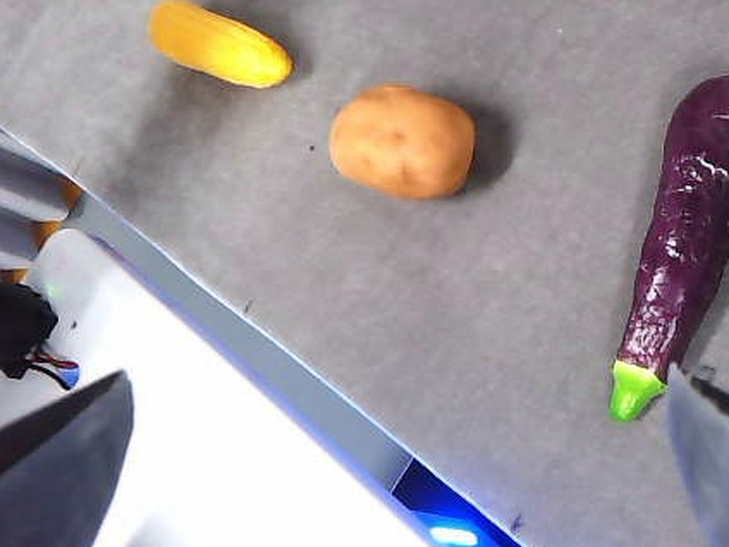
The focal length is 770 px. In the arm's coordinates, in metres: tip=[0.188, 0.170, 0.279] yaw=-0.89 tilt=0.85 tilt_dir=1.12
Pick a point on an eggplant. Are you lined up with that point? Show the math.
Eggplant: pixel (693, 234)
Spot straight below the gripper: (653, 493)
Offset right in the image ≈ 0.036 m
Offset up in the image ≈ 0.108 m
Image right, in the arm's axes = (cos(yaw), sin(yaw)) = (cos(-0.89), sin(-0.89)) = (0.629, -0.777)
Image up, in the arm's axes = (-sin(yaw), cos(yaw)) = (0.777, 0.629)
Move = offset right · image right + offset up · image up = 0.036 · (0.629, -0.777) + 0.108 · (0.777, 0.629) = (0.107, 0.040) m
Target = tip + move = (0.188, 0.170) + (0.107, 0.040) = (0.295, 0.210) m
Length of the move = √(0.107² + 0.040²) = 0.114 m
Lined up (within 0.02 m)? 0.114 ≥ 0.02, so no
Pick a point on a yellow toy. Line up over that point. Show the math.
Yellow toy: pixel (219, 43)
Spot straight below the gripper: (653, 493)
Offset right in the image ≈ -0.250 m
Offset up in the image ≈ 0.292 m
Image right, in the arm's axes = (cos(yaw), sin(yaw)) = (cos(-0.89), sin(-0.89)) = (0.629, -0.777)
Image up, in the arm's axes = (-sin(yaw), cos(yaw)) = (0.777, 0.629)
Move = offset right · image right + offset up · image up = -0.250 · (0.629, -0.777) + 0.292 · (0.777, 0.629) = (0.070, 0.378) m
Target = tip + move = (0.188, 0.170) + (0.070, 0.378) = (0.258, 0.548) m
Length of the move = √(0.070² + 0.378²) = 0.384 m
Lined up before the move (within 0.02 m)? 0.384 ≥ 0.02, so no
